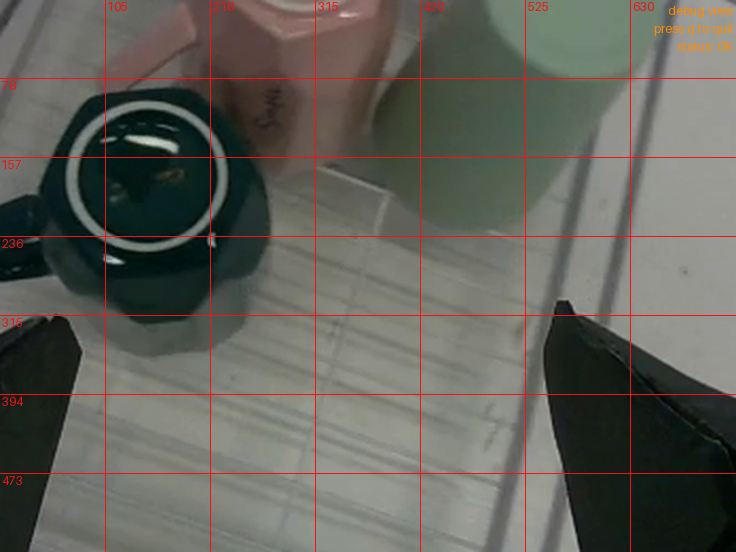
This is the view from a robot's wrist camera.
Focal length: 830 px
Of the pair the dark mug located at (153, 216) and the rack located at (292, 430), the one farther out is the rack.
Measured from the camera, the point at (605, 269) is 42.2cm away.
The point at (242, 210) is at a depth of 24.8cm.
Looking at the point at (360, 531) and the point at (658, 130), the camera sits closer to the point at (360, 531).
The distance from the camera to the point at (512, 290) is 41.4cm.
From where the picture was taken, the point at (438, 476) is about 39.0cm away.
